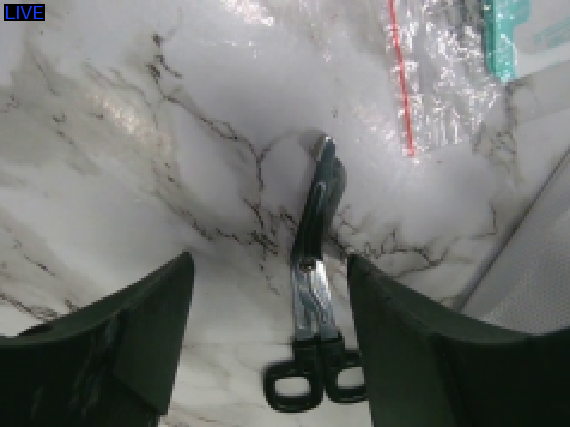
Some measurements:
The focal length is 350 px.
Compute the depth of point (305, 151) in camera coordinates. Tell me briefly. Point (305, 151) appears at a camera distance of 13.6 centimetres.
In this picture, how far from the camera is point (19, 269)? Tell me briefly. In this image, the depth of point (19, 269) is roughly 14.8 centimetres.
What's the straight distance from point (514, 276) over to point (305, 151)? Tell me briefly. Point (514, 276) and point (305, 151) are 9.6 centimetres apart.
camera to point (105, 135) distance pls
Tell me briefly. Point (105, 135) is at a depth of 12.9 centimetres.
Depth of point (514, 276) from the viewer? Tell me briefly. Point (514, 276) lies at roughly 13.6 centimetres from the camera.
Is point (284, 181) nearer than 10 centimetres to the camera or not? no
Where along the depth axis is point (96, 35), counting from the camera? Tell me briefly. Measured from the camera, point (96, 35) is 11.6 centimetres away.
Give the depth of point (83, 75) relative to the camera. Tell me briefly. The z-distance from the camera to point (83, 75) is 12.0 centimetres.
